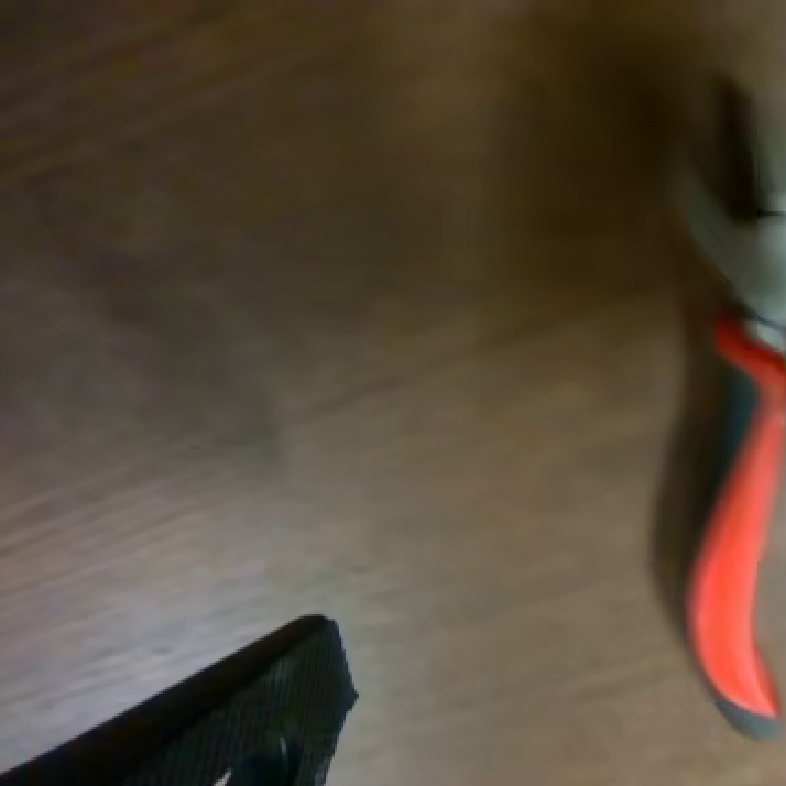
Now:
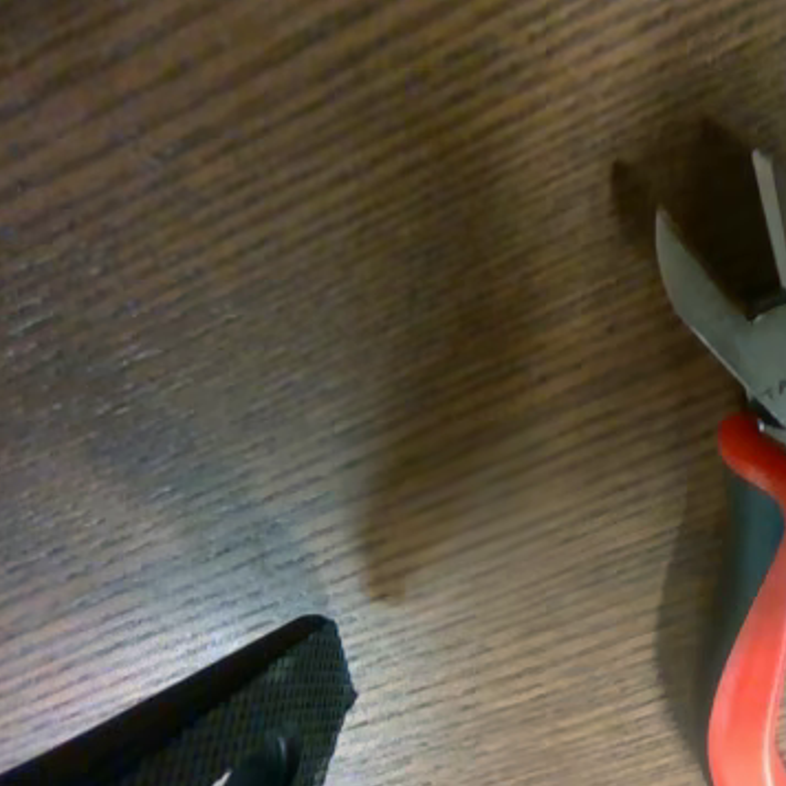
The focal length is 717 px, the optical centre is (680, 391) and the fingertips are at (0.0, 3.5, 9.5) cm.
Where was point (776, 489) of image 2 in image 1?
[763, 384]
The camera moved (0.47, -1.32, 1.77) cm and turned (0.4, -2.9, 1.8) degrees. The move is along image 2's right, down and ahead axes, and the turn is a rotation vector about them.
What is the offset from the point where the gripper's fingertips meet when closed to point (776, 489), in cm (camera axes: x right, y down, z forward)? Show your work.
Same point in image 1: (763, 384)
Lens distortion: small
Corrected for the turn = (763, 384) rotated by (-0.4, 2.9, -1.8) degrees = (800, 386)
Parallax in y = 386 - 489 = -103 px
Pixels from centre = 386 - 391 = -5 px
Depth = (focal length × move down - pixels from centre × move ahead) / parallax = (717 × (-1.32) - (-5) × 1.77) / (-103) = (-946.44 - (-8.85)) / (-103) = -937.59 / (-103) = 9.1 cm
Right of the camera = (x - centre x) × depth / focal length = (776 - 680) × 9.1 / 717 = 1.2 cm
Down from the camera = (y - centre y) × depth / focal length = (489 - 391) × 9.1 / 717 = 1.2 cm
Offset = (right, down, depth) - fingertips = (1.2, 1.2, 9.1) - (0.0, 3.5, 9.5) = (1.2, -2.3, -0.4) cm
Is that point where the fingertips would close? no
